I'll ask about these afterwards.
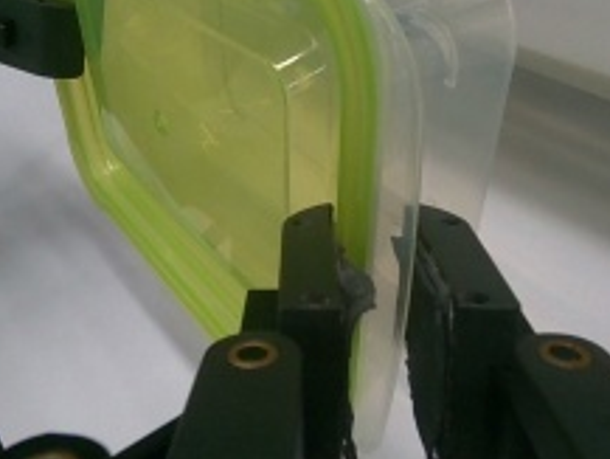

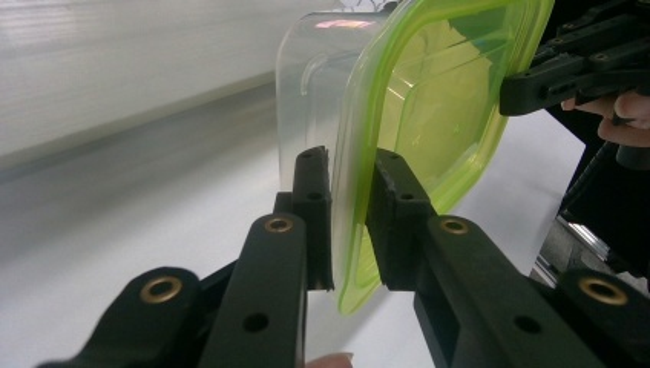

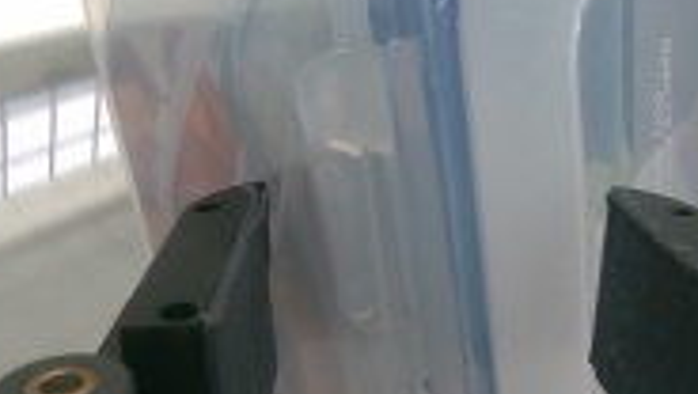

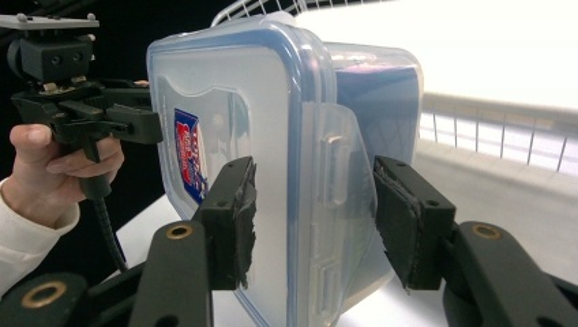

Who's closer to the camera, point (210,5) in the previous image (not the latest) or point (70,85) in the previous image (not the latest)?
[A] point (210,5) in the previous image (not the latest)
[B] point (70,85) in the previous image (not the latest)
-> A
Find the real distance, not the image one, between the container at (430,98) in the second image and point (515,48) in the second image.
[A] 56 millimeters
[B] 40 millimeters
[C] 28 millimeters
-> A
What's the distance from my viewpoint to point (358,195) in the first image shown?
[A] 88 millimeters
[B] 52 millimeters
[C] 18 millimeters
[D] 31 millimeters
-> A
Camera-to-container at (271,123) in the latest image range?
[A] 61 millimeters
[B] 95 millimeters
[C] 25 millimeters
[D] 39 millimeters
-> B
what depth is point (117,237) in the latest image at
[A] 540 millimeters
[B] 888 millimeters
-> A
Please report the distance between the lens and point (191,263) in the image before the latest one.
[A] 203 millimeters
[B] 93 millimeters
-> B
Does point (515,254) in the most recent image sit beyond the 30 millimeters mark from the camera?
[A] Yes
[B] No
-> A
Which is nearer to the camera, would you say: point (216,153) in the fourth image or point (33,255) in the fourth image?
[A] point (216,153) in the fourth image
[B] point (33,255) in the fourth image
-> A
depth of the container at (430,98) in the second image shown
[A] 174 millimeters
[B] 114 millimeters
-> A
